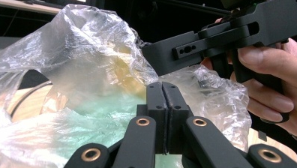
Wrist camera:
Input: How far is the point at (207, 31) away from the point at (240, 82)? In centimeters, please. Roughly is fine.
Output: 7
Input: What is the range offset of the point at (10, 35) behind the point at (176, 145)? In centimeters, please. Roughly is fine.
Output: 174
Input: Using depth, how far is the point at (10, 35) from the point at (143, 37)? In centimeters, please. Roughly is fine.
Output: 152
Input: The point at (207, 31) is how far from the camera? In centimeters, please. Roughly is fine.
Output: 12
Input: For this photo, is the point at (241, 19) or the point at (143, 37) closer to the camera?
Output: point at (241, 19)
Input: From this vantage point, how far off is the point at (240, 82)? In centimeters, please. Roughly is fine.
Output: 16
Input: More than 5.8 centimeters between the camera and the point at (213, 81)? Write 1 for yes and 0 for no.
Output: 1
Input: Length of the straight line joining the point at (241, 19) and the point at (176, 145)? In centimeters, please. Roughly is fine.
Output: 10
